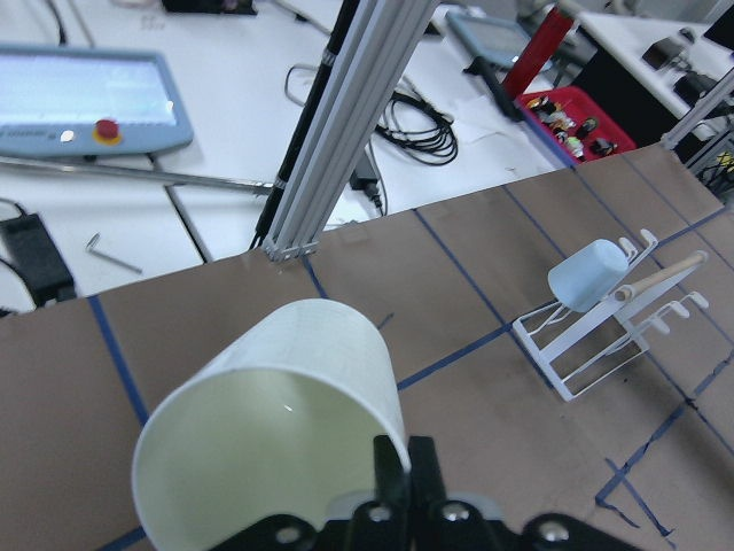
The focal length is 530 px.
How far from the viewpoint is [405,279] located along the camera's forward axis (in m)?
0.76

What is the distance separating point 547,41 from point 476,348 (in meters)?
0.90

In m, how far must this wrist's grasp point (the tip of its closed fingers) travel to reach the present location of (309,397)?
0.06

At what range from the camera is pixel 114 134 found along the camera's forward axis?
2.514 feet

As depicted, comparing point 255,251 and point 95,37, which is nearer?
point 255,251

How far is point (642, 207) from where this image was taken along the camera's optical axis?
3.927 ft

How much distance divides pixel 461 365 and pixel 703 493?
38.9cm

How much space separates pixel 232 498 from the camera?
0.599ft

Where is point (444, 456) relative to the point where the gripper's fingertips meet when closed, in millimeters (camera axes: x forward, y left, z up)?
(448, -71, -149)

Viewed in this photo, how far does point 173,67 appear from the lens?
97.1 cm

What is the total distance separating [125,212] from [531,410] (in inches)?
24.02

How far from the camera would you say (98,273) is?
25.81 inches

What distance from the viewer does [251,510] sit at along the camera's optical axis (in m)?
0.18

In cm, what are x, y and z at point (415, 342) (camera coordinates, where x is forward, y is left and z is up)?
(69.5, -5.7, -8.9)

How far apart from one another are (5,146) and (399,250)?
0.55m

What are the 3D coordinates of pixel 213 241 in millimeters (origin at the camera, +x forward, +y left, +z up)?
(757, 225, 47)

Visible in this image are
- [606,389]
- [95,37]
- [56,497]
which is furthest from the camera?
[95,37]

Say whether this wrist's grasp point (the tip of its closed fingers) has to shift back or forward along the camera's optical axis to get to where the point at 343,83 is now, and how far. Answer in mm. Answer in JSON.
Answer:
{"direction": "forward", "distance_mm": 317}

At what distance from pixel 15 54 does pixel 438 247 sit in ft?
2.31

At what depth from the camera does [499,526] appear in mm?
117

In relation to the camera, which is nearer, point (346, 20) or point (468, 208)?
point (346, 20)

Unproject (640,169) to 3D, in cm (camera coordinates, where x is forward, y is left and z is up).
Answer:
(132.1, -67.0, 26.3)

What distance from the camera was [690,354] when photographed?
923mm

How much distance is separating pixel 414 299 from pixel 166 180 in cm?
40.4

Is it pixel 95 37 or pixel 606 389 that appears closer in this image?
pixel 606 389

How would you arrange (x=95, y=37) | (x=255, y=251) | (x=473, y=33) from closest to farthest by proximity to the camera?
(x=255, y=251), (x=95, y=37), (x=473, y=33)

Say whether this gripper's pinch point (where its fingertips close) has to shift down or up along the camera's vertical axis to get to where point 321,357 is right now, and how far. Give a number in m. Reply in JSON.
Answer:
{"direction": "up", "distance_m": 0.035}
